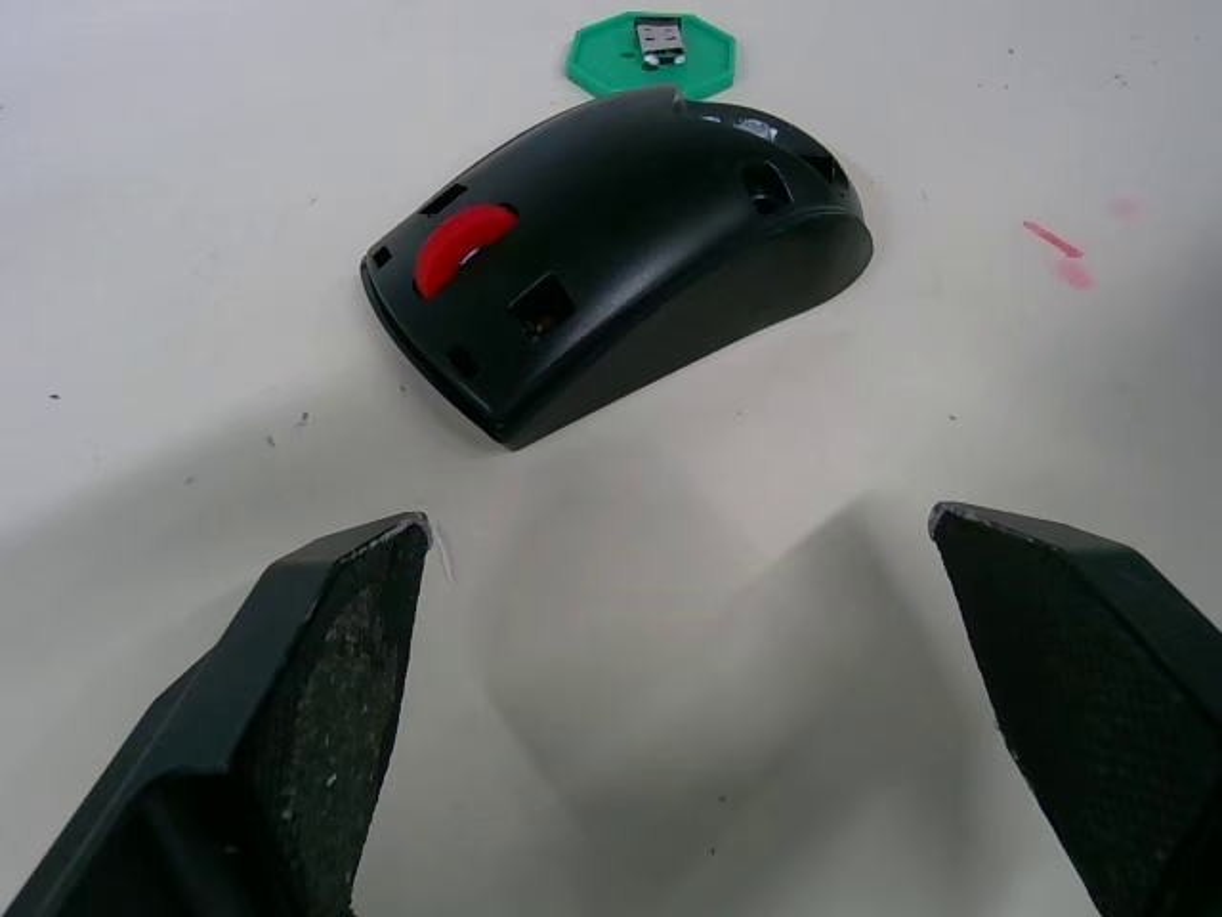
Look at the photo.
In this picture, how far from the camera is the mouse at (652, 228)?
128 millimeters.

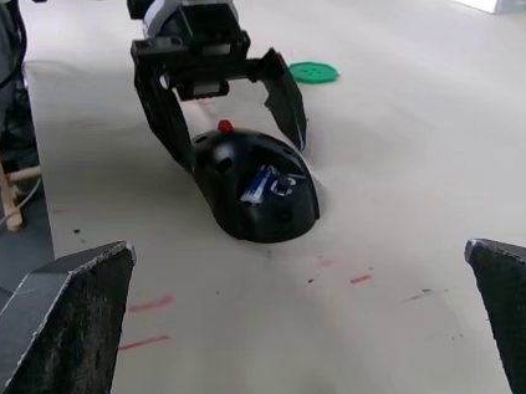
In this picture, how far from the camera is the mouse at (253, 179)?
270 millimeters.

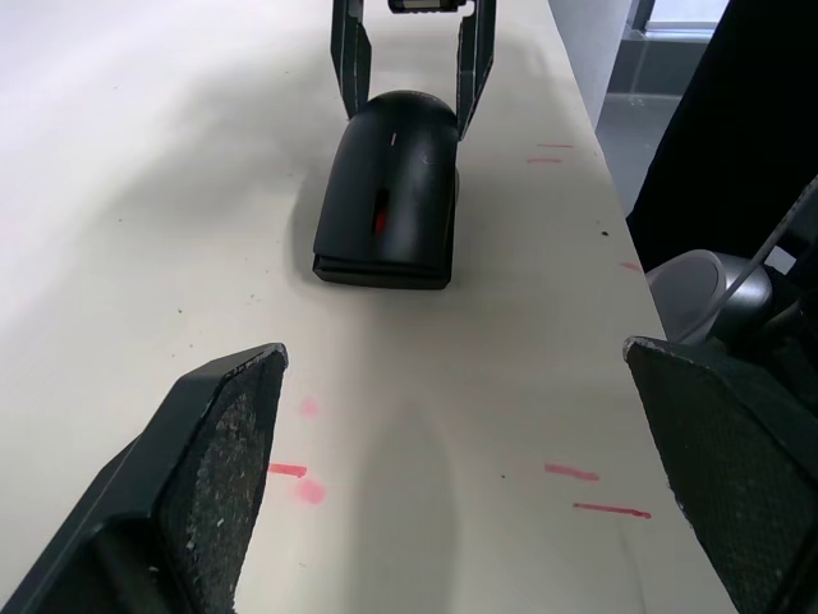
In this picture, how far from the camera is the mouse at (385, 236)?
196 millimeters.

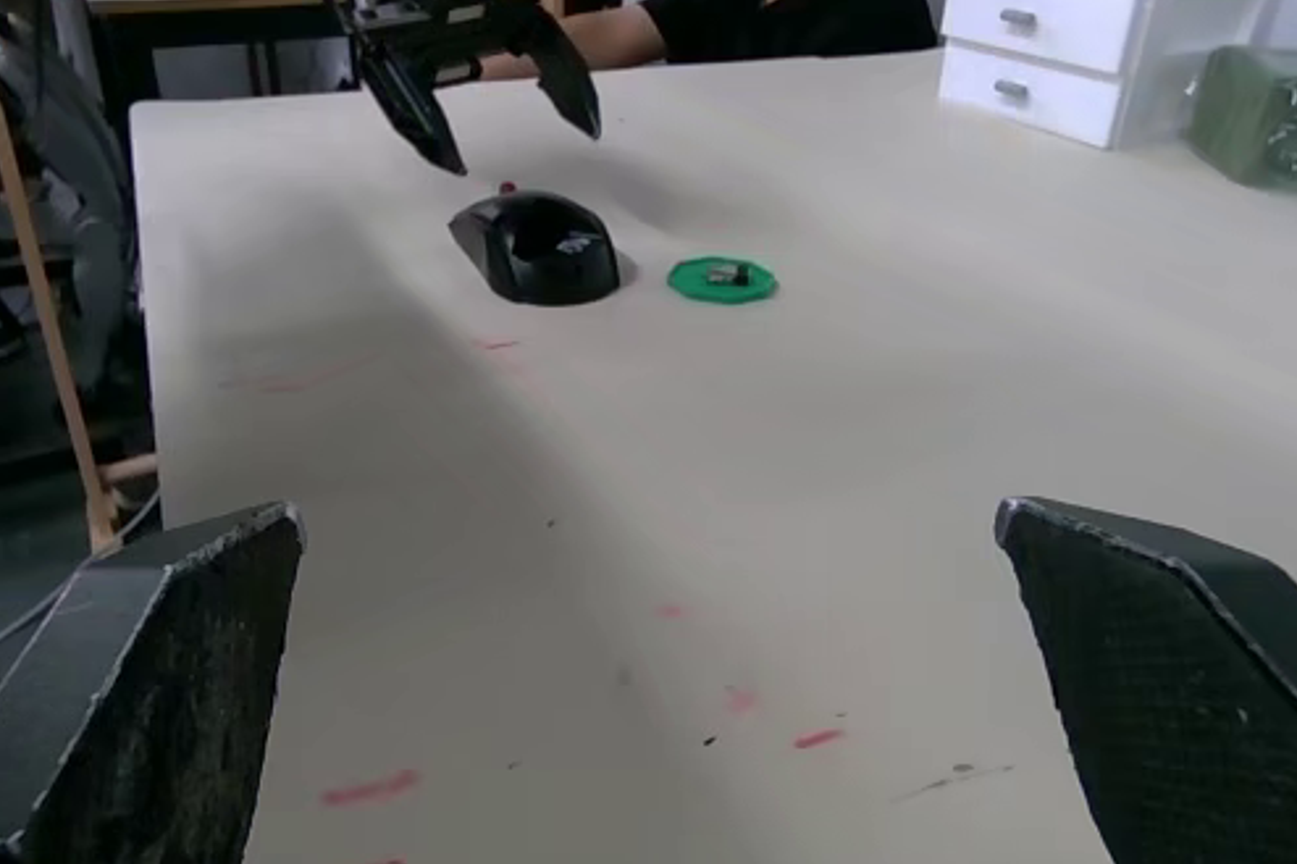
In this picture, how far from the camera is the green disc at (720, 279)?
459 millimeters.

